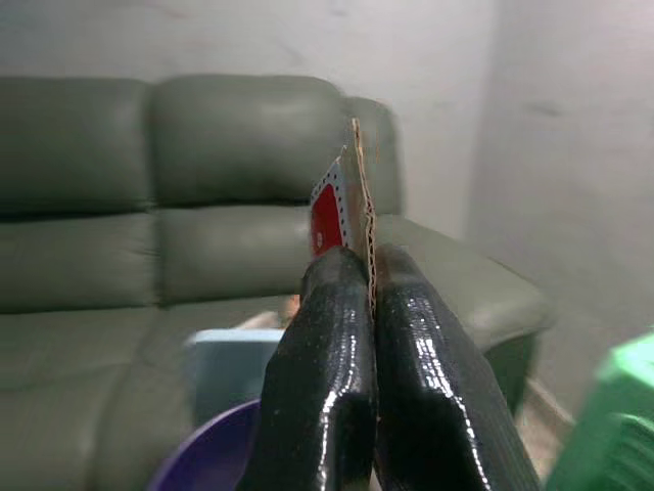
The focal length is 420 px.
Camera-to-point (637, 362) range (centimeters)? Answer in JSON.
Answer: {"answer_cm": 57.9}
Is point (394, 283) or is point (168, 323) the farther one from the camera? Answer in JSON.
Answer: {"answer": "point (168, 323)"}
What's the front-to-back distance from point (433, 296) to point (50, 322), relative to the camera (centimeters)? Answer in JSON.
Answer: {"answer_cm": 86.6}
